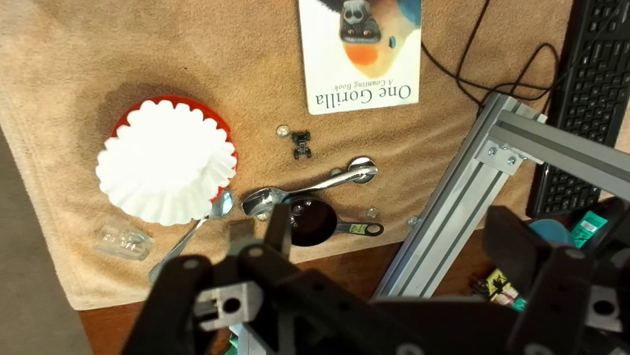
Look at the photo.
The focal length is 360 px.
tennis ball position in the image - tennis ball not visible
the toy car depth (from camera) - 51.3 cm
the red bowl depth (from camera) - 44.4 cm
